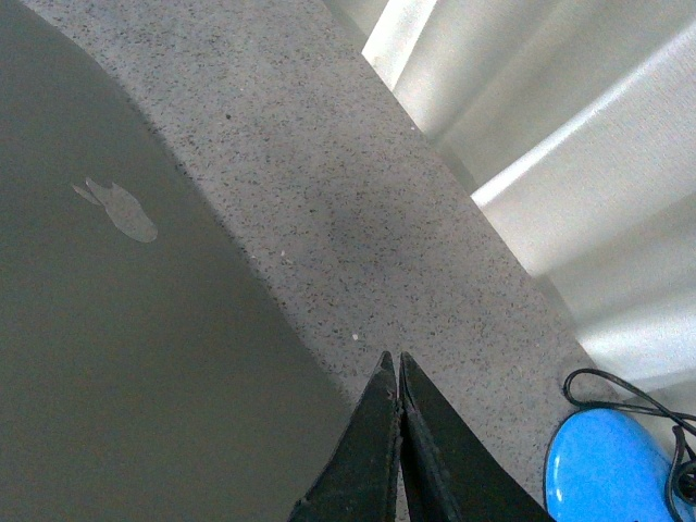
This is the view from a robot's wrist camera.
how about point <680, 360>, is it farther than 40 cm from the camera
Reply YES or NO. NO
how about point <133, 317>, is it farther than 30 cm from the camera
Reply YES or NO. NO
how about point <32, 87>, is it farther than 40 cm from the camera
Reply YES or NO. NO
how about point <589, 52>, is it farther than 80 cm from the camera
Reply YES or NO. NO
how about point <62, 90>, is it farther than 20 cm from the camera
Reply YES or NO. YES
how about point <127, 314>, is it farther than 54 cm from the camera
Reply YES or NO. NO
